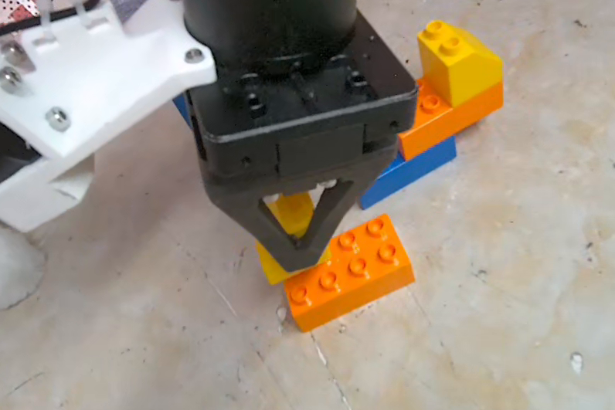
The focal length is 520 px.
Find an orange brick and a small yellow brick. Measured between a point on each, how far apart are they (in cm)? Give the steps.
Orange brick: at (370, 269), depth ~ 25.9 cm
Small yellow brick: at (463, 66), depth ~ 26.3 cm
Difference across the image ~ 10.6 cm
Depth difference = 26.3 - 25.9 = 0.4 cm
Straight-line distance = sqrt(difference across the image**2 + depth difference**2) = sqrt(10.6**2 + 0.4**2) = 10.6 cm
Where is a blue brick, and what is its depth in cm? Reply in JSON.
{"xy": [432, 153], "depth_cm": 29.7}
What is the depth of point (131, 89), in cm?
16.2
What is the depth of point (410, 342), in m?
0.25
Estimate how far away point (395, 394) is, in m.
0.24
